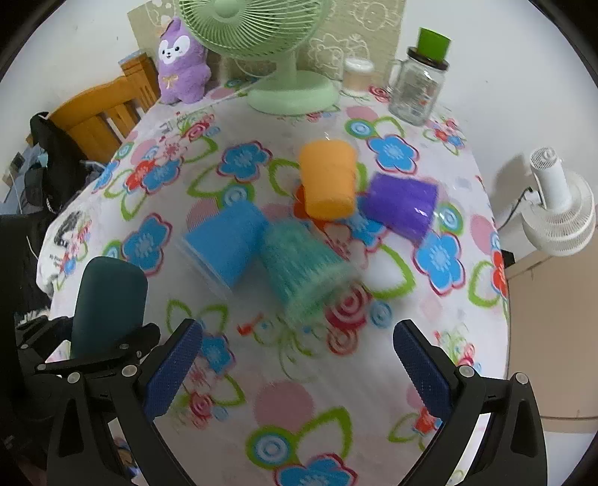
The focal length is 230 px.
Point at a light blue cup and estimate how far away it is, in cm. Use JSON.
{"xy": [223, 245], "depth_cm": 18.8}
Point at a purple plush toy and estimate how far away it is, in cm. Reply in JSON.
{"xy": [187, 76], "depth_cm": 32.4}
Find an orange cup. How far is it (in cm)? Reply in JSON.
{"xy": [329, 162], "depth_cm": 22.0}
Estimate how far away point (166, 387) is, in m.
0.07
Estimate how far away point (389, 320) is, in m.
0.22
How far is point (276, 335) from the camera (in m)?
0.22
